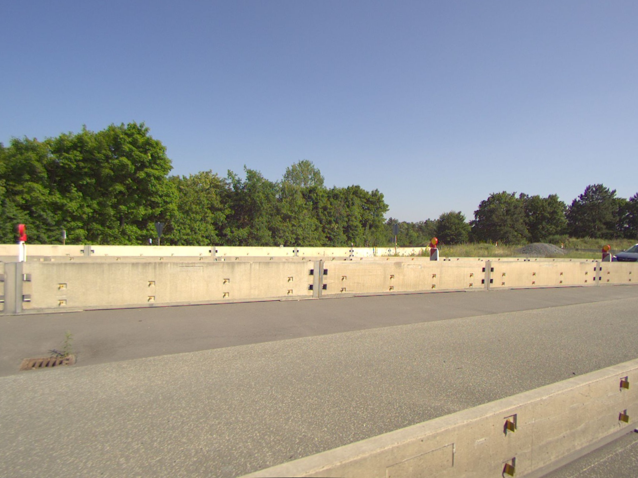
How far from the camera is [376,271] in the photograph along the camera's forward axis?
10233 mm

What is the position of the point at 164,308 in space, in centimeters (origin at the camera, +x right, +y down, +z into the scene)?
(-293, 127, 729)

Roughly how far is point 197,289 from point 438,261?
22.3 ft

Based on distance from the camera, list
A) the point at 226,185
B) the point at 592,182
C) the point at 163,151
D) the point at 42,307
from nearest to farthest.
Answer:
the point at 42,307, the point at 163,151, the point at 226,185, the point at 592,182

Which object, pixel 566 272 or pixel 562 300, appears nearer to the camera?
pixel 562 300

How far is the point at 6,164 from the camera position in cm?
2459

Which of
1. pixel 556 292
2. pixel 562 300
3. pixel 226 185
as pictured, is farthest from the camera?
pixel 226 185

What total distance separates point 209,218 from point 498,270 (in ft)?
80.9

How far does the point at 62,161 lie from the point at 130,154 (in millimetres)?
5862

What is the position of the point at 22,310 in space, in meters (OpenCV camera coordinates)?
(-5.05, 1.18, 6.46)

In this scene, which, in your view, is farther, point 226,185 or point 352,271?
point 226,185

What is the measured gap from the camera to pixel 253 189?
33713mm

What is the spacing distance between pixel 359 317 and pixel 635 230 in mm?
88568

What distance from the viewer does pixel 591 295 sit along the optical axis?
11360 mm

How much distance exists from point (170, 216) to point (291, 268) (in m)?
27.2

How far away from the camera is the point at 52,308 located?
6.66 m

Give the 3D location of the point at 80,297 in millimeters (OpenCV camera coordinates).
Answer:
(-4310, 1014, 6901)

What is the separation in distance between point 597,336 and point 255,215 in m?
30.5

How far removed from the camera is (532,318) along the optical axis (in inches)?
302

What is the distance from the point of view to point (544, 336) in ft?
20.6

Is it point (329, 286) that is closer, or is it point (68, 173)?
point (329, 286)

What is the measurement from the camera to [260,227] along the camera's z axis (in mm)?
35537

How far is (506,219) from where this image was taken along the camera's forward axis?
76.0 meters
